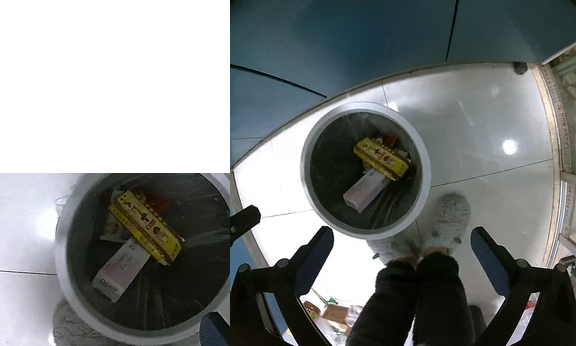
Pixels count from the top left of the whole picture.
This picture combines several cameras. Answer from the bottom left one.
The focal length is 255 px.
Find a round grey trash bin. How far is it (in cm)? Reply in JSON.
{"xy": [61, 265], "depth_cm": 30.1}
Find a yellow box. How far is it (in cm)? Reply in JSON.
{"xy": [145, 225], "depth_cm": 42.1}
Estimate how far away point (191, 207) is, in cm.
38.9
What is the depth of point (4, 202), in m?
0.55
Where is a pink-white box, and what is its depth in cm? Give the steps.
Location: (118, 270)
Opposite edges: (109, 259), (134, 278)
Size in pixels = √((134 − 109)² + (278 − 259)²) = 31 px
Actual size ≈ 4.7 cm
Depth = focal length × actual size / size in pixels = 255 × 4.7 / 31 = 38.7 cm
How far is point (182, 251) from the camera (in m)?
0.43
